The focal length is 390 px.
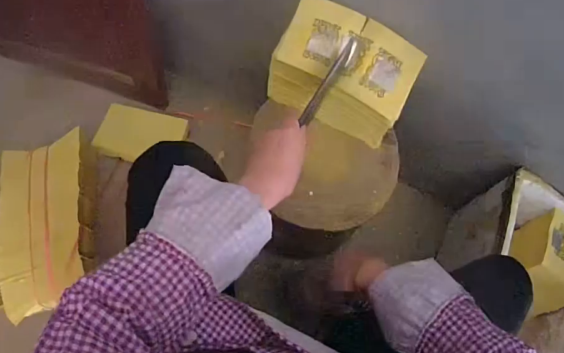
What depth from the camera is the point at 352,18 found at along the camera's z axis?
0.570m

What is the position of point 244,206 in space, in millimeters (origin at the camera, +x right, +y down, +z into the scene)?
(-38, 30, 390)

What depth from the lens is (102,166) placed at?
905 mm

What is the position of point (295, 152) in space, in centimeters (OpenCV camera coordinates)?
(1.6, -2.9, 47.0)

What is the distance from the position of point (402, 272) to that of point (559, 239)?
20.40 inches

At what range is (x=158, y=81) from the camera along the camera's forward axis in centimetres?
87.2

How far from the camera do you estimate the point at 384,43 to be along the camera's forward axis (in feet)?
1.860

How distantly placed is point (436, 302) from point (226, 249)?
251 millimetres

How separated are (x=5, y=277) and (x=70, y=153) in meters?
0.323

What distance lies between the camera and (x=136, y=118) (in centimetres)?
92.1

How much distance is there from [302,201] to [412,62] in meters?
0.281

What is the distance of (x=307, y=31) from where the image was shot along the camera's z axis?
0.567 metres

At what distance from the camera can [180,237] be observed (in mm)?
349

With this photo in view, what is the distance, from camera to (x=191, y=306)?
0.346 m

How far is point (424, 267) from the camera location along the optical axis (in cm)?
45.4

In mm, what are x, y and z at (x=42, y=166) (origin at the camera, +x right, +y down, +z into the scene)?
(-535, -22, 748)
